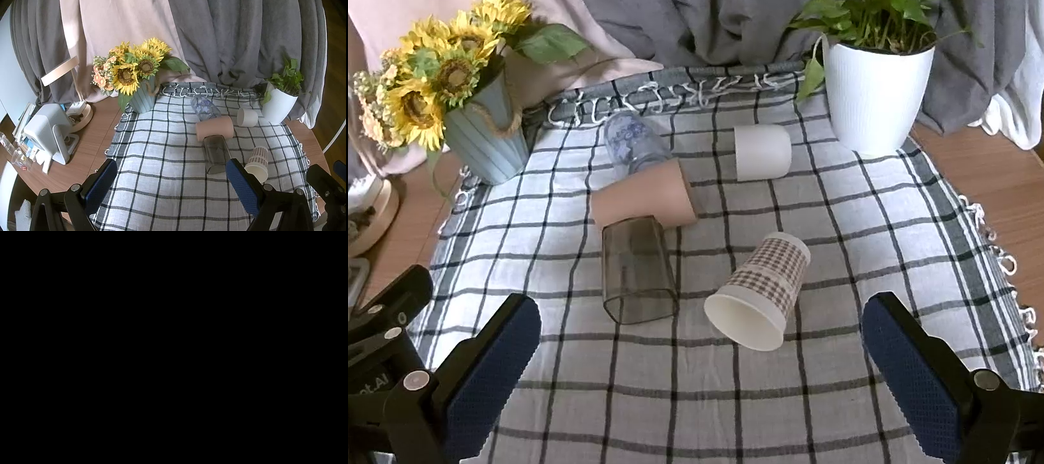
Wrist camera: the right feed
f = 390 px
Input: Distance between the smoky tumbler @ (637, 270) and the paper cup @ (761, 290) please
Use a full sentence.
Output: The vector from the smoky tumbler @ (637, 270) to the paper cup @ (761, 290) has a length of 11.6 cm.
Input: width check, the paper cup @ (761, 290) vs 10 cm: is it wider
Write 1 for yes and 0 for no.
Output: 0
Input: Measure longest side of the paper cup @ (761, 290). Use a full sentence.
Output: In real life, the paper cup @ (761, 290) is about 10.5 cm long.
